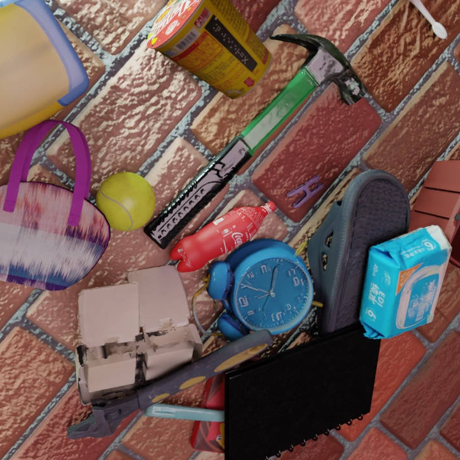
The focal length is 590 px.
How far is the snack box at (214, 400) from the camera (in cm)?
76.7
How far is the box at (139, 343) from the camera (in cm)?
68.0
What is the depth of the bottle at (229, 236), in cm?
70.4
